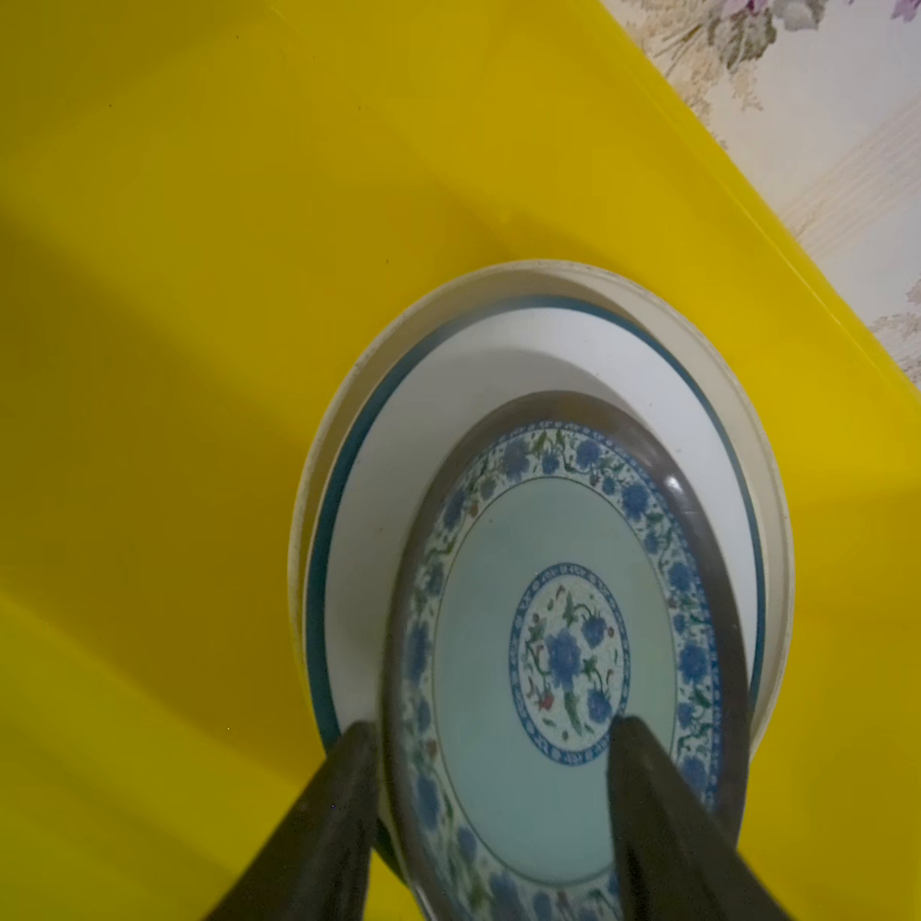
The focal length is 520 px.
1. hey, is the gripper to the right of the teal plate at (553, 638) right now?
no
2. Which side of the jaws is the bin at (91, 319) on in the picture, left or right?
left
3. Vertically in the image, from the teal plate at (553, 638) to the bin at (91, 319): up or down?
up
4. If the gripper moves 5 cm straight forward, do its fingertips overshoot the position level with the bin at (91, 319)?
no
